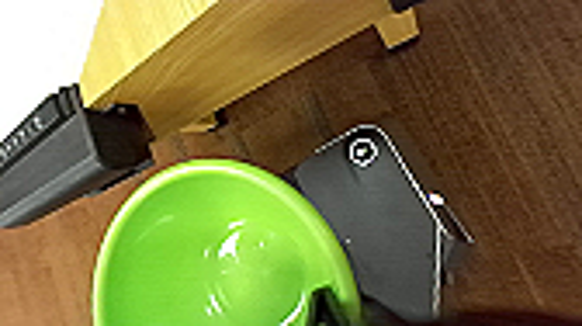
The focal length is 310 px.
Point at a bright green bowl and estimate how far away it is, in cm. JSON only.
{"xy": [219, 251], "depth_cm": 17.7}
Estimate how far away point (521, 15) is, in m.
0.736
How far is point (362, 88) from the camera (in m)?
0.922
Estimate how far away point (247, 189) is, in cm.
15.7
